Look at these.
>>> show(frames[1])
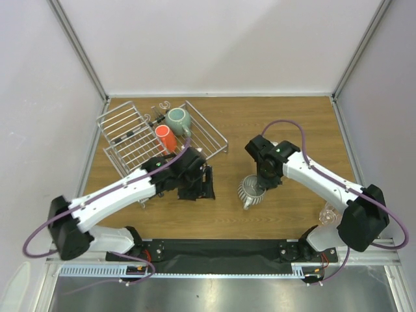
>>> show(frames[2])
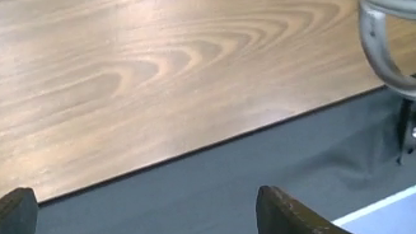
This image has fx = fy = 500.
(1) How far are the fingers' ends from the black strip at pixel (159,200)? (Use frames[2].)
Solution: 198 mm
